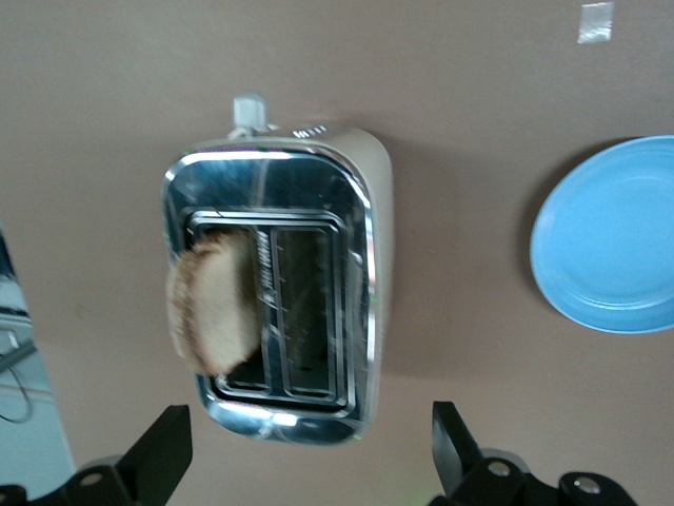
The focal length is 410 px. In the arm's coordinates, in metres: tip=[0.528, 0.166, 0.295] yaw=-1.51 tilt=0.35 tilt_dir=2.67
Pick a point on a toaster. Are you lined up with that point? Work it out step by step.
Toaster: pixel (378, 265)
Spot straight below the gripper: (357, 281)
Gap right in the picture ~ 0.013 m
Gap up in the picture ~ 0.009 m
Picture right, in the arm's axes = (cos(yaw), sin(yaw)) = (cos(-1.51), sin(-1.51)) = (0.061, -0.998)
Picture up, in the arm's axes = (-sin(yaw), cos(yaw)) = (0.998, 0.061)
Move = gap right * picture right + gap up * picture up = 0.013 * (0.061, -0.998) + 0.009 * (0.998, 0.061) = (0.010, -0.012) m
Goal = tip + move = (0.528, 0.166) + (0.010, -0.012) = (0.538, 0.154) m
Length of the move = sqrt(0.010**2 + (-0.012)**2) = 0.016 m
Lined up (within 0.02 m)? 0.016 < 0.02, so yes
